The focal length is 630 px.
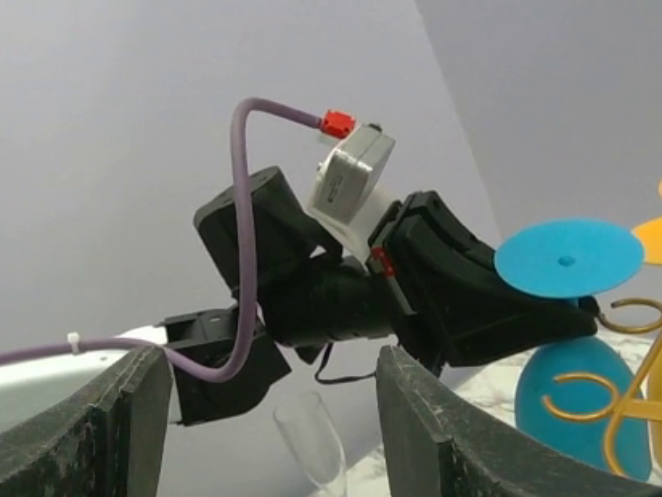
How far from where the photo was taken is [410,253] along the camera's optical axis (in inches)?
14.07

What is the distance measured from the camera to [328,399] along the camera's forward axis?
889mm

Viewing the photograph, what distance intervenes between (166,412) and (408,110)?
83.6 centimetres

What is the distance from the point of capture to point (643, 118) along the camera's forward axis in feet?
2.43

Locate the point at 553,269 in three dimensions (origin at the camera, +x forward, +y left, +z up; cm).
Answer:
(34.4, -11.9, -1.2)

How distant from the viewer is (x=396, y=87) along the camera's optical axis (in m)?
0.92

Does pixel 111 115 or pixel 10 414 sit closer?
pixel 10 414

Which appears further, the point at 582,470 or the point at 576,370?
the point at 576,370

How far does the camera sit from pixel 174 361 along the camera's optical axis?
0.39 metres

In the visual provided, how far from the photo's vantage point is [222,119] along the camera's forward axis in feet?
2.53

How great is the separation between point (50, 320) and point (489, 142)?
25.73 inches

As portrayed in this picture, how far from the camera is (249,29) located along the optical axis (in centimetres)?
79.9

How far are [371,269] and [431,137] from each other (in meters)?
0.63

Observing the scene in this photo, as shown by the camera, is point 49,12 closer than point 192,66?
Yes

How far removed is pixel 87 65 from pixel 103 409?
2.270 ft

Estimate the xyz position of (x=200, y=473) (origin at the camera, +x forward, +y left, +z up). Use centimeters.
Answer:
(80.1, 17.2, -29.4)

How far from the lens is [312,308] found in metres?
0.41

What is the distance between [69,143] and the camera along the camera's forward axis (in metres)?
0.70

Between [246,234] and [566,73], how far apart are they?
1.865 feet

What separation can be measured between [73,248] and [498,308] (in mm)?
522

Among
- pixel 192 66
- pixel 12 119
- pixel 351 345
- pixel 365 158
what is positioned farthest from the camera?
pixel 351 345

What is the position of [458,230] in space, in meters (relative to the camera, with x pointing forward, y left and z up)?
(0.384, -0.076, 0.010)

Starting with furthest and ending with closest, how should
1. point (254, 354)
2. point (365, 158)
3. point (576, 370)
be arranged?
point (254, 354) → point (576, 370) → point (365, 158)
